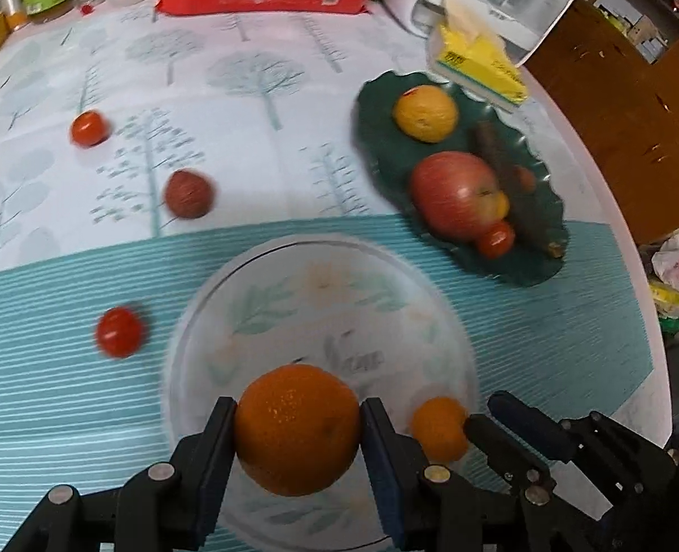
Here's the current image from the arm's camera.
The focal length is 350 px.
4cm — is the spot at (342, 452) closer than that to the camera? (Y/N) N
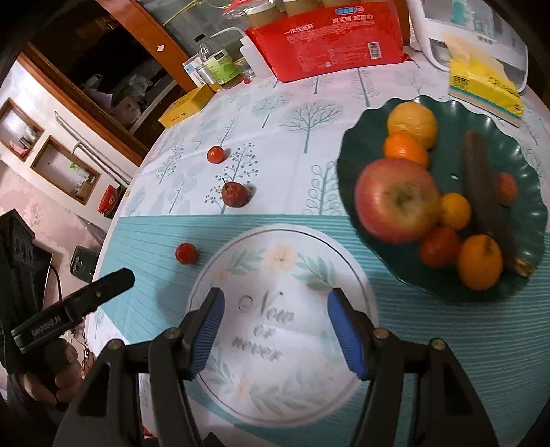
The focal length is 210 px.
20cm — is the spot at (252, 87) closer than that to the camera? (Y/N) N
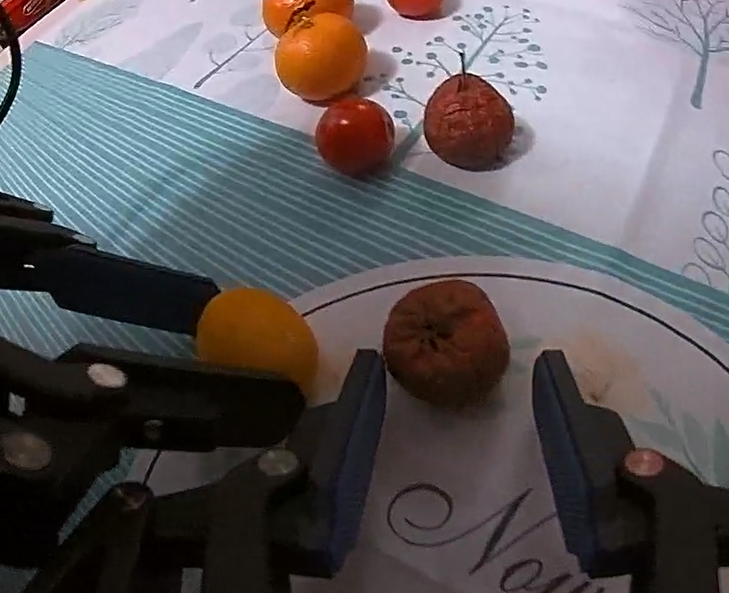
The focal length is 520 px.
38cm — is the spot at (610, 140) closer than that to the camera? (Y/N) Y
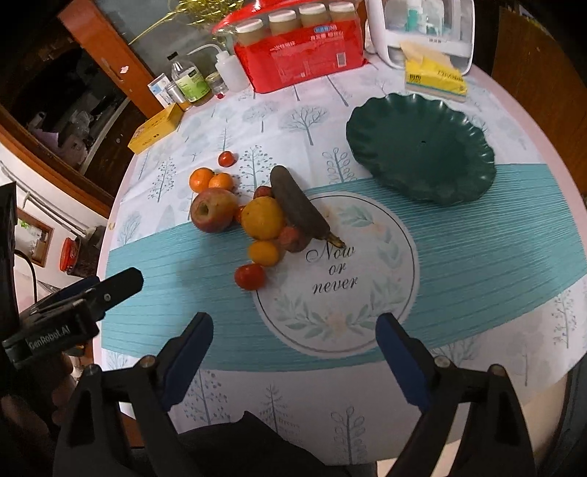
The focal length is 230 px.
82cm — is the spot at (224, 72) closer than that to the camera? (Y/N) Y
